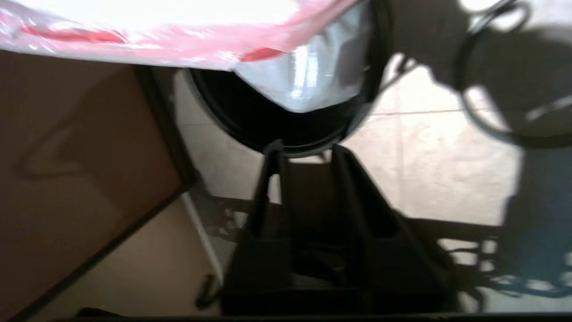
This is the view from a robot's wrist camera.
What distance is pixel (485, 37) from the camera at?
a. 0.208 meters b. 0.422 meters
b.
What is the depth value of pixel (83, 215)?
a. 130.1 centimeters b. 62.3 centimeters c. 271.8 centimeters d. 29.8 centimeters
b.
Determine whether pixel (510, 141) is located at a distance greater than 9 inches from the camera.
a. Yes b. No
a.
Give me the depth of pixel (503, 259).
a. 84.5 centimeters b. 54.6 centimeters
b.
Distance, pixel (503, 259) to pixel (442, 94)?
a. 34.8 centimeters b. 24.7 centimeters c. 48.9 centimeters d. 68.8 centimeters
a.
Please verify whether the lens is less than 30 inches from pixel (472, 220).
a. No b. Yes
b.
